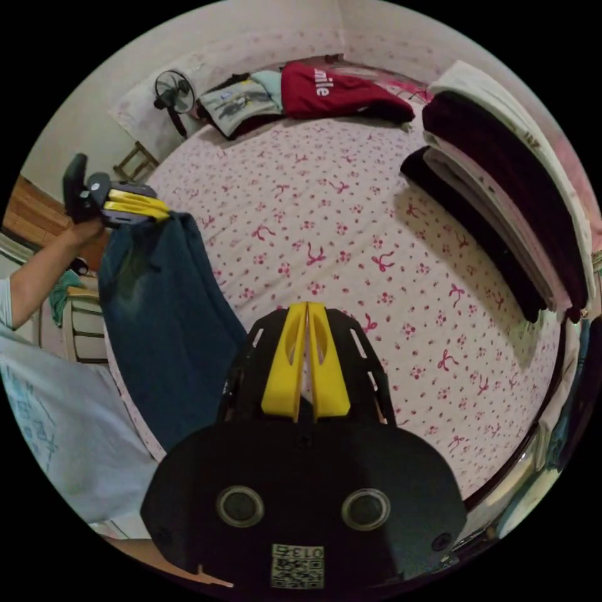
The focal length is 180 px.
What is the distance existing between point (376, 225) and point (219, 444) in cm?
27.4

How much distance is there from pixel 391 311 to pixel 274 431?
19.7 centimetres

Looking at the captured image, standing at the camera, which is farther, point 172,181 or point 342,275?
point 172,181

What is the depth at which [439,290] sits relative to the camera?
0.637 feet

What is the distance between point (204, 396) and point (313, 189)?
348mm

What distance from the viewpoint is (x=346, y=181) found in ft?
0.797

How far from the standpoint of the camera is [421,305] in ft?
0.642

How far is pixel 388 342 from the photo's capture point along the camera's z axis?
0.642 feet

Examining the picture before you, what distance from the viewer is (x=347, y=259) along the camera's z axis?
0.724ft

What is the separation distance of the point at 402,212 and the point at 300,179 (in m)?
0.177

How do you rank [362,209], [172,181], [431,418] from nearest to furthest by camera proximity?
[431,418] < [362,209] < [172,181]

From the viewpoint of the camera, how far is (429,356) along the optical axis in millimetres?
183

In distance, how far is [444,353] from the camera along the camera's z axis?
0.180m

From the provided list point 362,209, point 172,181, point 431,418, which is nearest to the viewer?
point 431,418

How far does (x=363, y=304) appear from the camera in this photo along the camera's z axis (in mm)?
208

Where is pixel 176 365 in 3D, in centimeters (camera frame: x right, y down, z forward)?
(-18.0, 8.5, 20.6)

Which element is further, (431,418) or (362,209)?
(362,209)

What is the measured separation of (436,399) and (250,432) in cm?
24.4

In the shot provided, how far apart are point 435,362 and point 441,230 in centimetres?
19.6

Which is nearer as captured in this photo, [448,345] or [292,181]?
[448,345]

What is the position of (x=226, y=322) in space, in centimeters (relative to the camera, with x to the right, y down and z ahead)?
(-9.3, 2.0, 20.6)

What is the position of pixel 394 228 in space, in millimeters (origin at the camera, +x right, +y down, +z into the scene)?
(132, -111, 218)

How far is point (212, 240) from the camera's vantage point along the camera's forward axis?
0.261 meters
